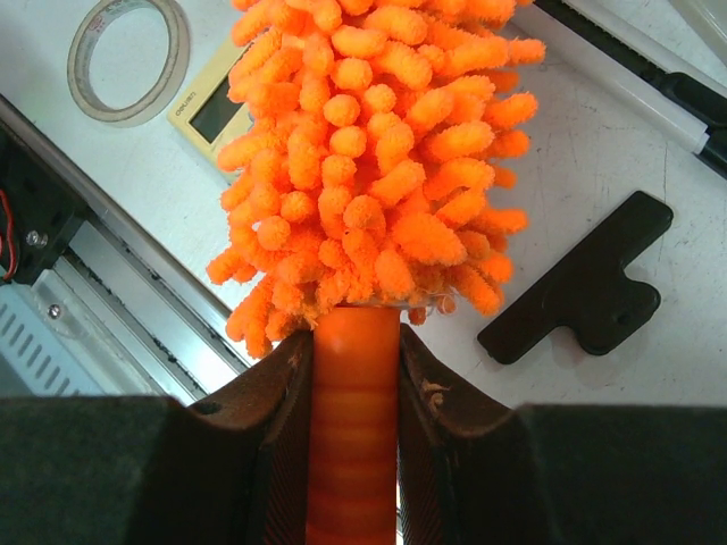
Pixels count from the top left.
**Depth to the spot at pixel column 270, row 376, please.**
Estimated at 0.094 meters.

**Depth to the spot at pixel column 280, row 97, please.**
Estimated at 0.116 meters.

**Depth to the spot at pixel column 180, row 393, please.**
Estimated at 0.261 meters.

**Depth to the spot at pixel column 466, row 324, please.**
Estimated at 0.222 meters.

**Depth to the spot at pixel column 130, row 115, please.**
Estimated at 0.287 meters.

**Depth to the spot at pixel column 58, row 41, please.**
Estimated at 0.324 meters.

